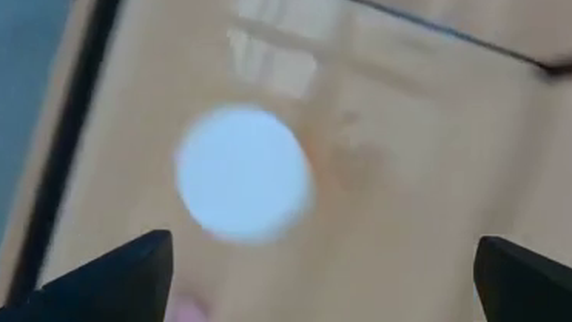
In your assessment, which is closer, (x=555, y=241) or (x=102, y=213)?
(x=102, y=213)

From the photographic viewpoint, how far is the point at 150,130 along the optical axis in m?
0.233

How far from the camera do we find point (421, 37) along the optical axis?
23.3 cm

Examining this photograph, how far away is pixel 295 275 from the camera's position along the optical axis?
240 mm

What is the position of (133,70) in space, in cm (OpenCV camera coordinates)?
(-7.1, -4.2, 23.1)

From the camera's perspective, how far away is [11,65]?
1076 millimetres

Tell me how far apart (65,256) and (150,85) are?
9.2 centimetres

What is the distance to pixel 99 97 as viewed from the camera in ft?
0.760

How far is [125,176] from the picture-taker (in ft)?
0.769

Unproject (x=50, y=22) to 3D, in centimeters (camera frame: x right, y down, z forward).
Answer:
(-51.1, -30.0, 107.3)

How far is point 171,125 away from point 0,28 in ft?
3.428

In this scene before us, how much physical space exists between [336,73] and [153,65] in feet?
0.279

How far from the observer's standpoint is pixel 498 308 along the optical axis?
0.095 m

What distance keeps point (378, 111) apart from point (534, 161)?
0.112 m

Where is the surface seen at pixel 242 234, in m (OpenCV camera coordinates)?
(-0.015, 0.025, 0.167)

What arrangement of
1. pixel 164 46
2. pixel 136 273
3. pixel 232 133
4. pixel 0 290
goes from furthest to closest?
1. pixel 0 290
2. pixel 164 46
3. pixel 232 133
4. pixel 136 273

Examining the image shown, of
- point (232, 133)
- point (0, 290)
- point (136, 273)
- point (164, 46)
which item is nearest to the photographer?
point (136, 273)

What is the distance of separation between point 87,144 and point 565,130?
0.844 feet

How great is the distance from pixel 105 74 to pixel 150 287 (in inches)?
6.42

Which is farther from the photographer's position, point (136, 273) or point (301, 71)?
point (301, 71)

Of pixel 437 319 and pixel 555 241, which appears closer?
pixel 437 319

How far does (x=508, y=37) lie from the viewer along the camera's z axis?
279mm

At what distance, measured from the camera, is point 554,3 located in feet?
0.915
